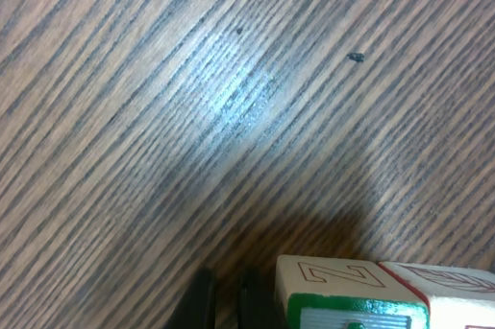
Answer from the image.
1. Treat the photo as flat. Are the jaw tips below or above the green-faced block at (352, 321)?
Above
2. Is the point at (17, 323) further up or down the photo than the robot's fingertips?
Down
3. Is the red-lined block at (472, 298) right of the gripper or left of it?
Right
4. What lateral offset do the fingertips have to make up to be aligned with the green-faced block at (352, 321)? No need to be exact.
Right 3 centimetres
